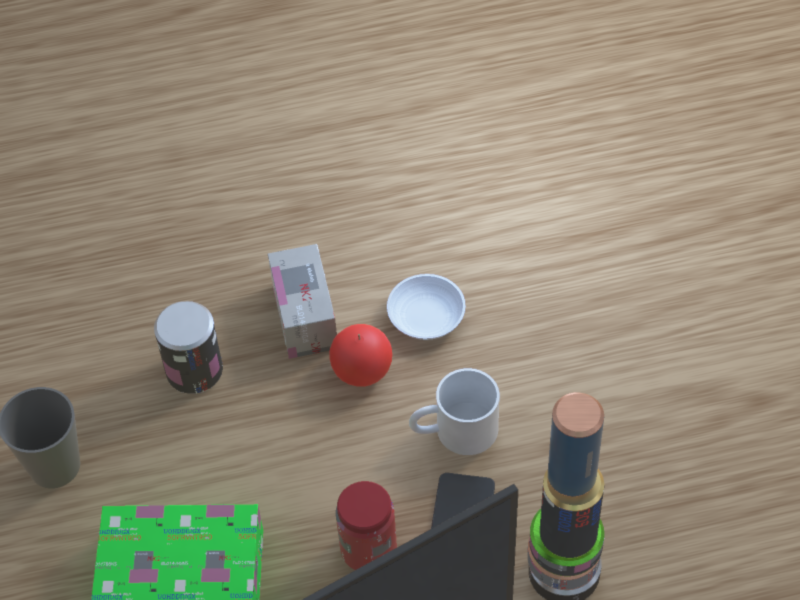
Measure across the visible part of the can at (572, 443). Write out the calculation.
Actual size: about 5.1 cm
Edges: (550, 442), (600, 446)
Size in the image = sqrt((600 - 550)^2 + (446 - 442)^2) = 50 px
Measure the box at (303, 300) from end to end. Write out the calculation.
Actual size: about 14.0 cm
Edges: (292, 249), (315, 353)
Size in the image = sqrt((315 - 292)^2 + (353 - 249)^2) = 107 px
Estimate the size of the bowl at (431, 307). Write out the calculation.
Actual size: about 10.1 cm
Edges: (387, 307), (464, 307)
Size in the image = 464 - 387 = 77 px
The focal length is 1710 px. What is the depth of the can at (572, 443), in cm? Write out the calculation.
Distance from the camera = focal length * actual size / size in the image = 1710 * 5.1 / 50 = 174.4 cm
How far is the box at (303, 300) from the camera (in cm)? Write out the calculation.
Distance from the camera = focal length * actual size / size in the image = 1710 * 14.0 / 107 = 223.7 cm
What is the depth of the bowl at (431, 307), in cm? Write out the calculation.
Distance from the camera = focal length * actual size / size in the image = 1710 * 10.1 / 77 = 224.3 cm
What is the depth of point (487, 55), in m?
2.512
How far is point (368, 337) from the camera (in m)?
2.144
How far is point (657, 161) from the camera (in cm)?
238.7
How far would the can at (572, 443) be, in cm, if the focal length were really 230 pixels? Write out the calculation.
Distance from the camera = focal length * actual size / size in the image = 230 * 5.1 / 50 = 23.5 cm
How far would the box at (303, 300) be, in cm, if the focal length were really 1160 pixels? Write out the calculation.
Distance from the camera = focal length * actual size / size in the image = 1160 * 14.0 / 107 = 151.8 cm
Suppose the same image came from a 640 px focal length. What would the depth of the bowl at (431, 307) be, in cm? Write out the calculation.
Distance from the camera = focal length * actual size / size in the image = 640 * 10.1 / 77 = 83.9 cm
